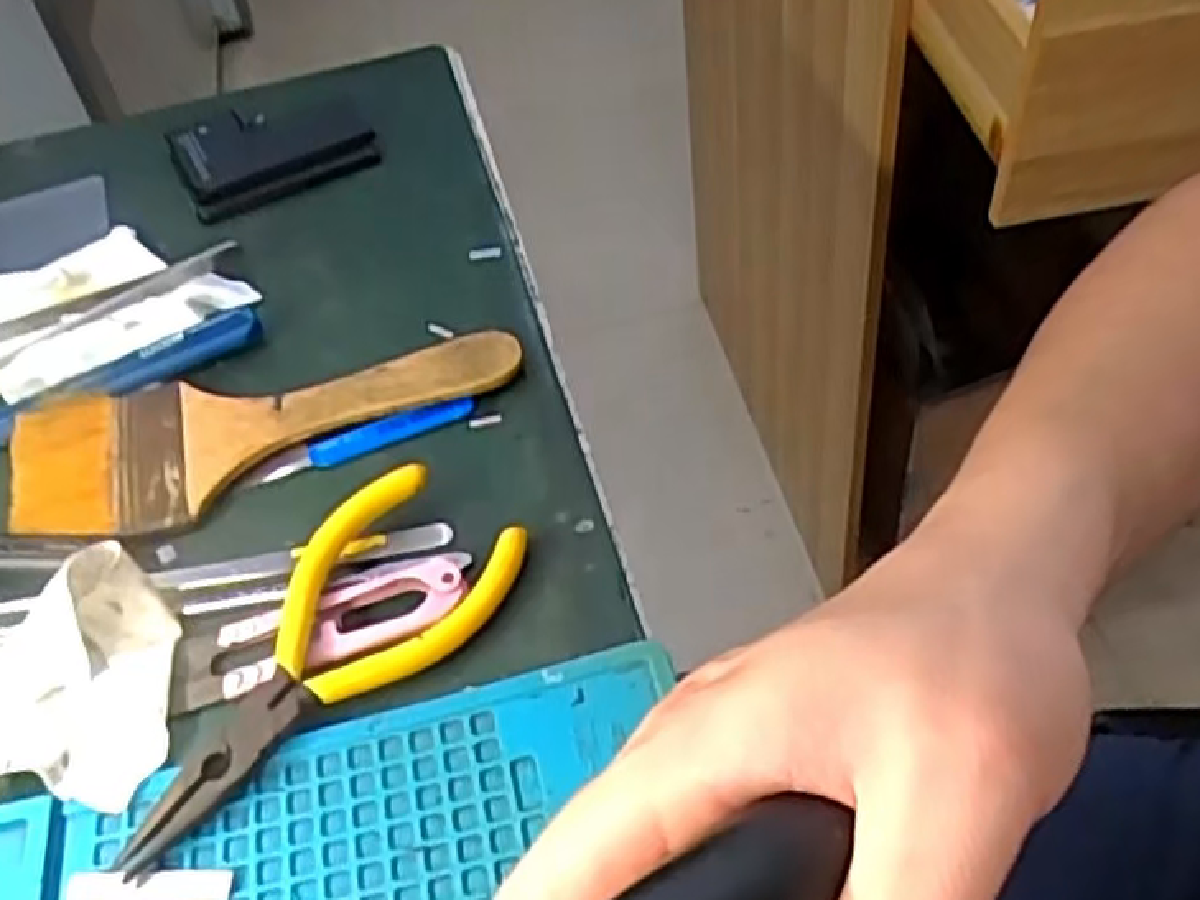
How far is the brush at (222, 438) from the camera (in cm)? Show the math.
Edge pixels: (10, 454), (522, 369)
True span across the view ≈ 16.7 cm
Span in pixels = √((522 - 10)² + (454 - 369)²) = 519 px
Focal length ≈ 1120 px
Depth = focal length × true span / span in pixels = 1120 × 16.7 / 519 = 36.0 cm
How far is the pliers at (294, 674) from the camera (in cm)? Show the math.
Edge pixels: (111, 870), (526, 531)
True span across the view ≈ 14.2 cm
Span in pixels = √((526 - 111)² + (870 - 531)²) = 536 px
Depth = focal length × true span / span in pixels = 1120 × 14.2 / 536 = 29.7 cm
